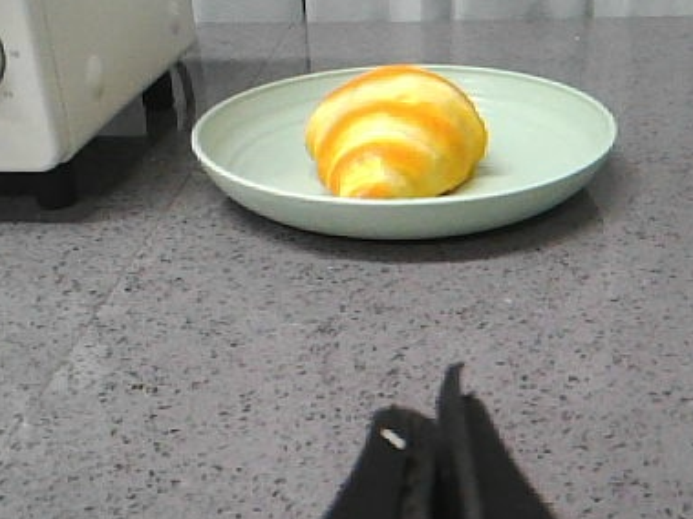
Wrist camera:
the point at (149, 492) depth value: 24.6 centimeters
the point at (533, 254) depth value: 35.4 centimeters
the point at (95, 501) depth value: 24.5 centimeters
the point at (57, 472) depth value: 25.6 centimeters
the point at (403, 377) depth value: 28.6 centimeters
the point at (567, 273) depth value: 33.9 centimeters
